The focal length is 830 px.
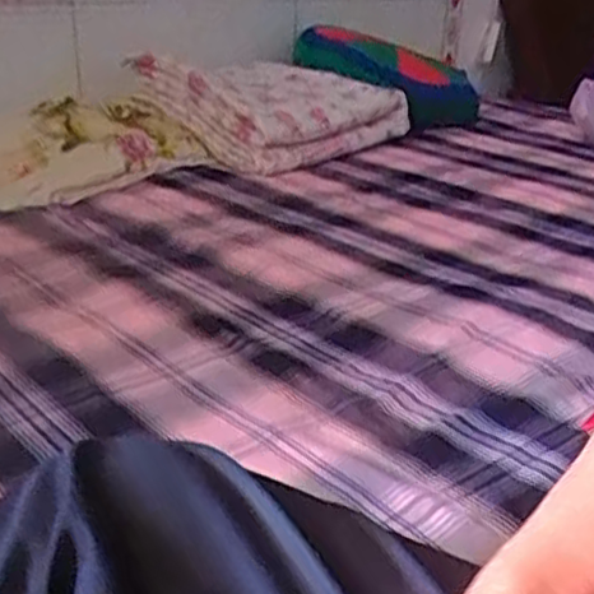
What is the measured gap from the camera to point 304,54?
1876mm

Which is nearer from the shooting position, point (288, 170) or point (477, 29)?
point (288, 170)

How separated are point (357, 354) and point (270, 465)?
0.218m

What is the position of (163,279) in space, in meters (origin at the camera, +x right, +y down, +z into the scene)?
(-0.162, -0.020, 1.034)

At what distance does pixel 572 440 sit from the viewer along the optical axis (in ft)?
2.317

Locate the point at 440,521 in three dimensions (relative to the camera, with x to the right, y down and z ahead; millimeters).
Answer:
(108, 170, 617)

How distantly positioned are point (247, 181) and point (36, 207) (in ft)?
1.148

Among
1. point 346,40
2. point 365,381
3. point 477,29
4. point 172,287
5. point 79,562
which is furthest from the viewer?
point 477,29

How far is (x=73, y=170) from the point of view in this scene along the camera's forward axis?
1405mm

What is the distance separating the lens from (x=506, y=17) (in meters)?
2.316

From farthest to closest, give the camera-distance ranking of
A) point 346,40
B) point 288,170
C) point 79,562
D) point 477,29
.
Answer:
point 477,29 > point 346,40 > point 288,170 > point 79,562

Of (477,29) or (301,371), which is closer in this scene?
(301,371)

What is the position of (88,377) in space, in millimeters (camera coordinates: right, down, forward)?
(-197, 77, 802)

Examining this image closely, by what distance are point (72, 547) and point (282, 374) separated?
481mm

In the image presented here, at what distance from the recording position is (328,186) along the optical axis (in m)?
1.437

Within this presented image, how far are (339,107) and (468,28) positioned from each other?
0.798 metres

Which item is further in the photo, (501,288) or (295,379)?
(501,288)

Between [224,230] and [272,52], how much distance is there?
3.027 feet

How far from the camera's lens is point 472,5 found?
88.03 inches

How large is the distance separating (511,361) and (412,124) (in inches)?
37.36

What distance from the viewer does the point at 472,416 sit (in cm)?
74.8

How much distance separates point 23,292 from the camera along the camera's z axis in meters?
1.047

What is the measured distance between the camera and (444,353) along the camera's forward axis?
85.5 cm
